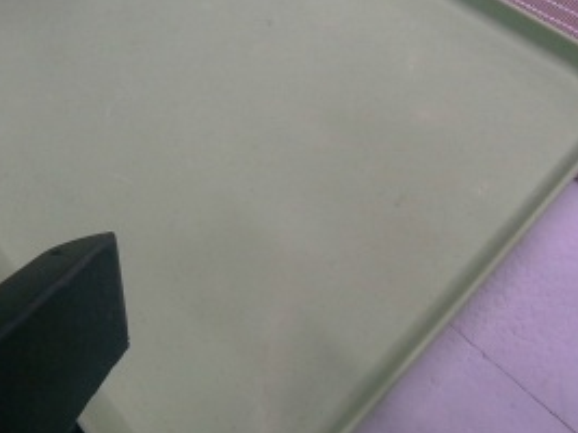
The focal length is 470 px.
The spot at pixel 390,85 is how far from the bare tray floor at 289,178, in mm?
73 mm.
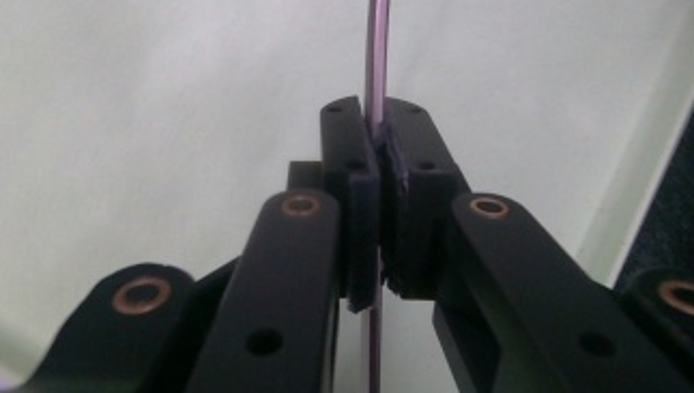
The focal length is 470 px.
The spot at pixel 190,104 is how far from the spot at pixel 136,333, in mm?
113 mm.
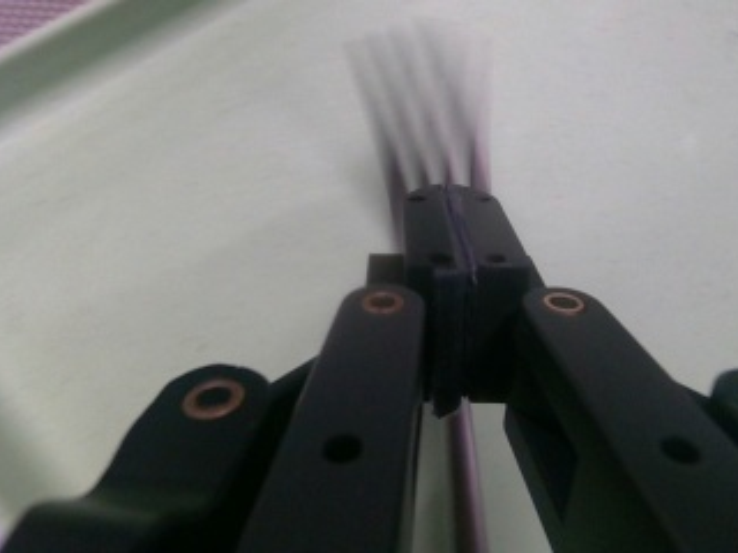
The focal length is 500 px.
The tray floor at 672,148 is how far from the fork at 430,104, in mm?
67 mm.
